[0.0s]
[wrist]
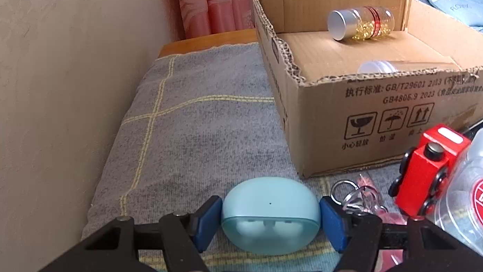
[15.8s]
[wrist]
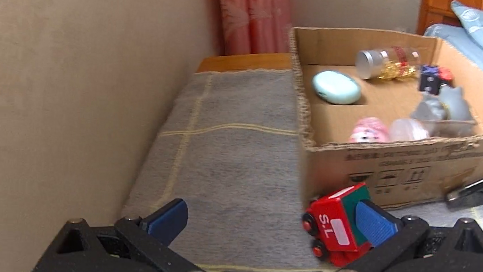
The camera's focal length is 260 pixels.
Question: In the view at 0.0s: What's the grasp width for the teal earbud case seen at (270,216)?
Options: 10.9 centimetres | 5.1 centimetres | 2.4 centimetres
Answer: 5.1 centimetres

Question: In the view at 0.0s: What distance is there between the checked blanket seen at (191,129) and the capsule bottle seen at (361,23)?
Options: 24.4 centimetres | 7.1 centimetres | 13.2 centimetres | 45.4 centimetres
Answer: 24.4 centimetres

